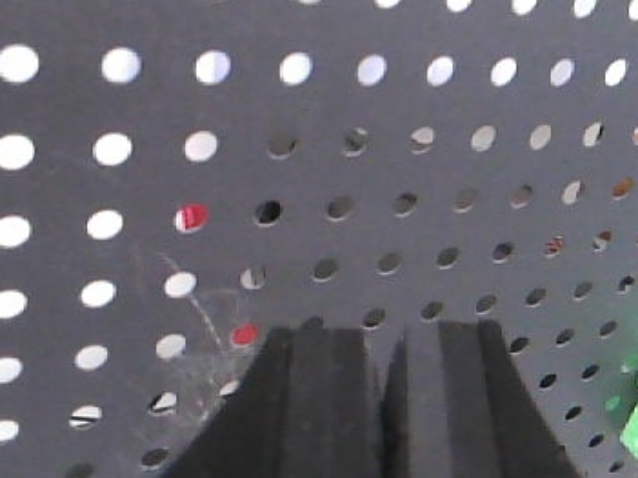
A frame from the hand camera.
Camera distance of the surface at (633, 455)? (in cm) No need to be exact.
30 centimeters
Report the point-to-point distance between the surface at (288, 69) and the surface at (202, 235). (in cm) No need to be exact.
4 centimeters
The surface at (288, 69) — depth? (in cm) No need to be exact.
17 centimeters
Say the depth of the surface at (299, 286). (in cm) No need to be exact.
20 centimeters
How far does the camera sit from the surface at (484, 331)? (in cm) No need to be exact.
11 centimeters
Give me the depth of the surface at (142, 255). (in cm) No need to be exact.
18 centimeters
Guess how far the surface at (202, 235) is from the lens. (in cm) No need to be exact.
18 centimeters
